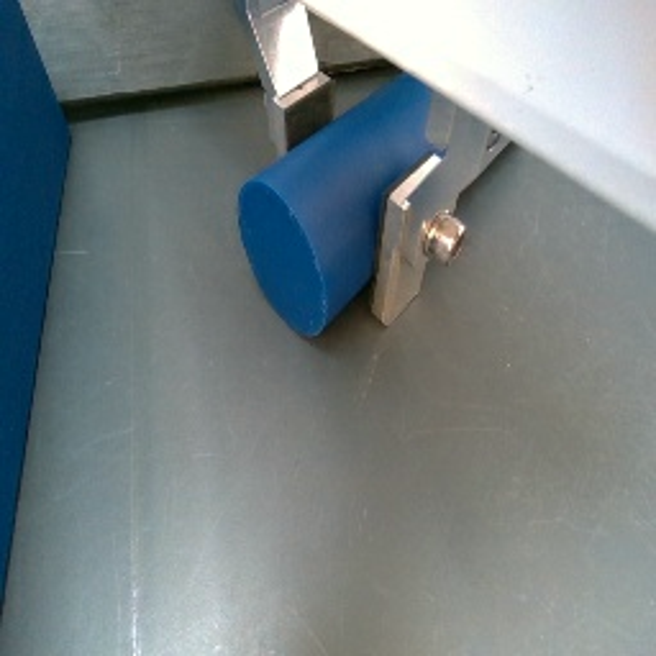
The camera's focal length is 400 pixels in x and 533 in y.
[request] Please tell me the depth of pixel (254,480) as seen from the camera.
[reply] From where the picture was taken, pixel (254,480) is about 11.1 centimetres away.
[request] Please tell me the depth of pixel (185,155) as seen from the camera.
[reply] From where the picture was taken, pixel (185,155) is about 18.0 centimetres away.
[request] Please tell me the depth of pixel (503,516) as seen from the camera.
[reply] From where the picture was taken, pixel (503,516) is about 10.8 centimetres away.
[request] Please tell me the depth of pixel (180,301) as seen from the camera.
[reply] From where the picture was taken, pixel (180,301) is about 14.0 centimetres away.
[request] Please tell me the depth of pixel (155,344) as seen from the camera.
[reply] From where the picture was taken, pixel (155,344) is about 13.1 centimetres away.
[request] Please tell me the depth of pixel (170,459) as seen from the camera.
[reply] From where the picture was taken, pixel (170,459) is about 11.3 centimetres away.
